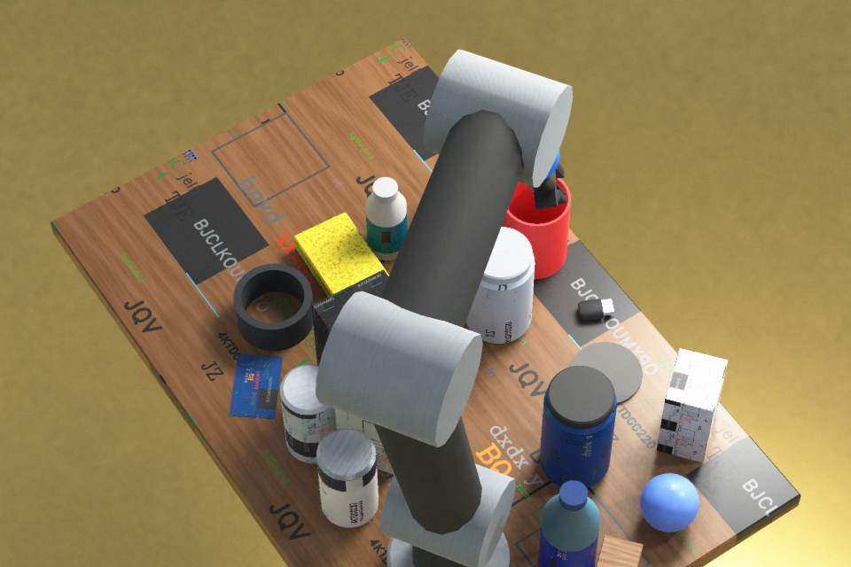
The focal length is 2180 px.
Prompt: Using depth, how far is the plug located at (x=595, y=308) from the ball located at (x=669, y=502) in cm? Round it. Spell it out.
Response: Thirty centimetres.

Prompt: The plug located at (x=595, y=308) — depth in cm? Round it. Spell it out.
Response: Two hundred sixty-four centimetres.

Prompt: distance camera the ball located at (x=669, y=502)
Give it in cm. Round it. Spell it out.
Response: Two hundred forty-four centimetres.

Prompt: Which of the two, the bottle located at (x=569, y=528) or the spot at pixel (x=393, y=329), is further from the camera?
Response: The bottle located at (x=569, y=528).

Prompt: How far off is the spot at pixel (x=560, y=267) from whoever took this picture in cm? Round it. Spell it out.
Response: Two hundred sixty-nine centimetres.

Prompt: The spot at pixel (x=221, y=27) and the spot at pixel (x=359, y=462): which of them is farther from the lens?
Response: The spot at pixel (x=221, y=27).

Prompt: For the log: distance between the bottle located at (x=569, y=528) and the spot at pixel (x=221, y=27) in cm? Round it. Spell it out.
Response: One hundred ninety-nine centimetres.

